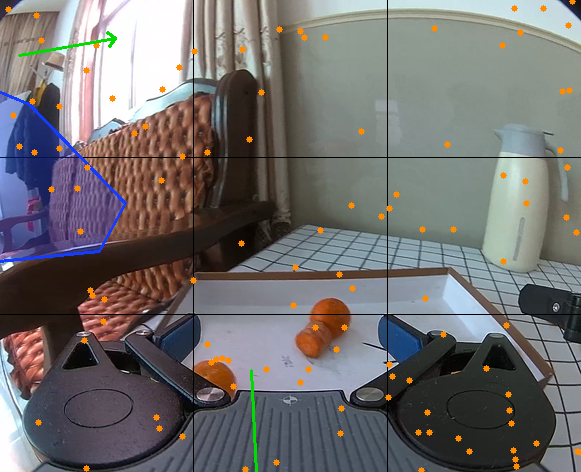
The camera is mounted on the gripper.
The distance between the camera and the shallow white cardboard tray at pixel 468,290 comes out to 10.6 in.
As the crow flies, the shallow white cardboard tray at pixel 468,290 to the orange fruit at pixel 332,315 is 6.7 in.
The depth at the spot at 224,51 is 22.2 in.
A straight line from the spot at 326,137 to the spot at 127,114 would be 43.1 in long.
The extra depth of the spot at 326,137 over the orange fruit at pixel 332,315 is 14.0 in.
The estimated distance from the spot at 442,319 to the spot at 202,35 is 34.7 in.
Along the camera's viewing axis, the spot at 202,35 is 22.4 in out.
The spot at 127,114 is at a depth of 41.7 in.
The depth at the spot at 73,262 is 9.5 in.
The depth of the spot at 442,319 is 11.1 in.
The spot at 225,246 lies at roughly 21.9 in from the camera.
